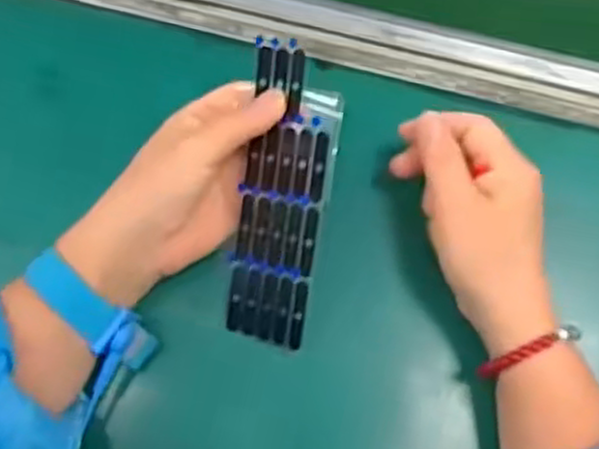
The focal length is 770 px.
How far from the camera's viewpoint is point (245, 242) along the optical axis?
420 millimetres

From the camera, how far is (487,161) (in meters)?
0.39

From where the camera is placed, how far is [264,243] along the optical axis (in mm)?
417

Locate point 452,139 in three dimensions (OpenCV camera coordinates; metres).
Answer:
(0.079, -0.045, 0.401)

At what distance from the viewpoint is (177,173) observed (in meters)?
0.39

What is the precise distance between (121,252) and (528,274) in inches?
8.00

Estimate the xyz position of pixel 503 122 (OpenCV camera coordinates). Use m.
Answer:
(0.123, -0.063, 0.464)

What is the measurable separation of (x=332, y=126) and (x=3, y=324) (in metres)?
0.19

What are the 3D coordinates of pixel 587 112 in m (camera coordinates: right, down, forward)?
(0.174, -0.069, 0.467)

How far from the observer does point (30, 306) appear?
0.39m

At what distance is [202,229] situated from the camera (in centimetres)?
41.7

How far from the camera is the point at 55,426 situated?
373mm

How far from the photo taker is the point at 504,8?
2.914ft

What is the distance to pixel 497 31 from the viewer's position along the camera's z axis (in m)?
0.90
